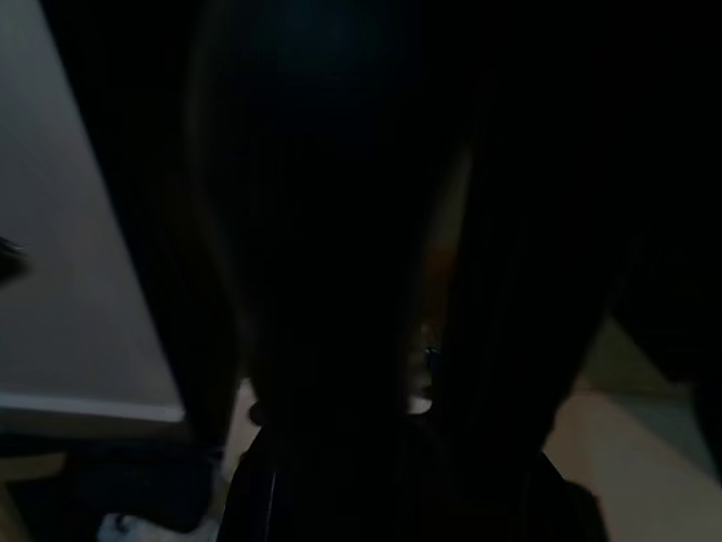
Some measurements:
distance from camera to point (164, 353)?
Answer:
Looks like 63.1 centimetres.
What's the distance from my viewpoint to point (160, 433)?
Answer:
Roughly 76.2 centimetres.
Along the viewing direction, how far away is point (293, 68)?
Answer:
It's 6.1 centimetres away.
